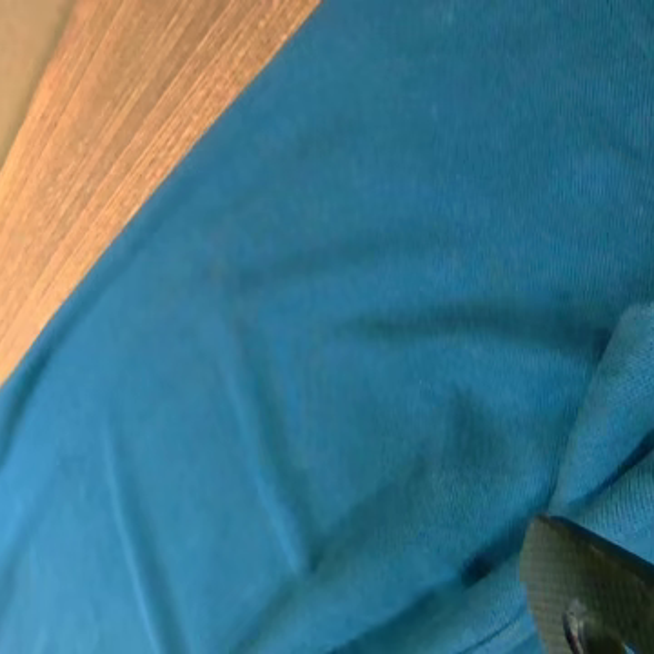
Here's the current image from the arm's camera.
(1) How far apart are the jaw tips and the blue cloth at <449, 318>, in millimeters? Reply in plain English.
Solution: About 136 mm.
